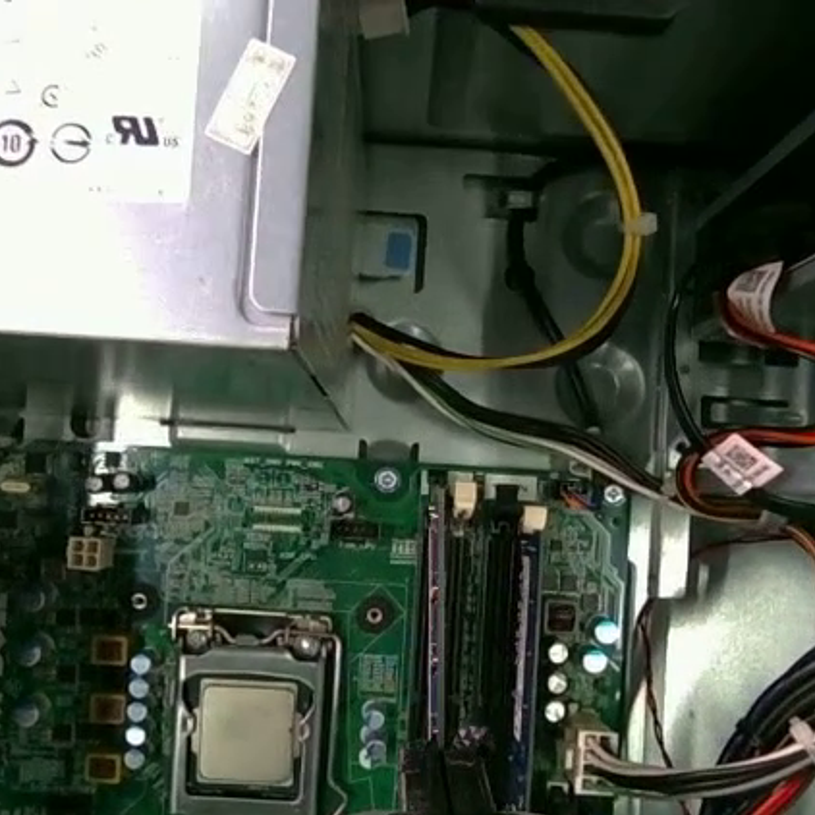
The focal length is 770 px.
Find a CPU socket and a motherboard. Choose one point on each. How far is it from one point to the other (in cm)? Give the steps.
CPU socket: at (253, 713), depth ≈ 23.9 cm
Motherboard: at (155, 651), depth ≈ 24.3 cm
Difference in the image plane ≈ 3.7 cm
Depth difference = 24.3 - 23.9 = 0.4 cm
Distance = sqrt(difference in the image plane^2 + depth difference^2) = sqrt(3.7^2 + 0.4^2) = 3.7 cm
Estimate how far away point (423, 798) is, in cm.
12.3
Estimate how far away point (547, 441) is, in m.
0.244
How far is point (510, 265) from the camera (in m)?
0.259
